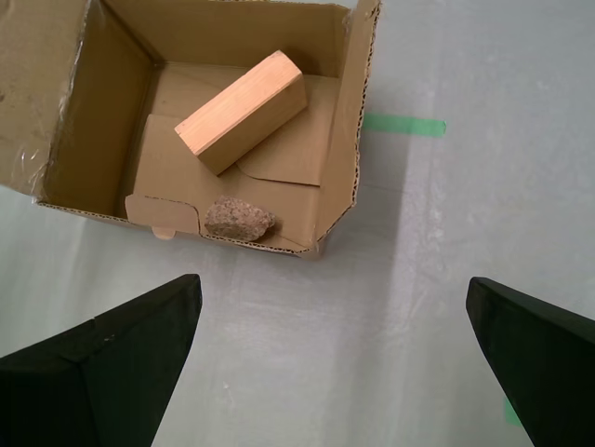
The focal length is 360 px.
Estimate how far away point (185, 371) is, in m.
0.361
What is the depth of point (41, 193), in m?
0.296
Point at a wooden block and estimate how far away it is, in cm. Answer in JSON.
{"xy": [243, 112], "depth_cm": 33.1}
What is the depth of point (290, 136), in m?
0.387
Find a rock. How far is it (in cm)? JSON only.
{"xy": [239, 219], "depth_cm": 35.2}
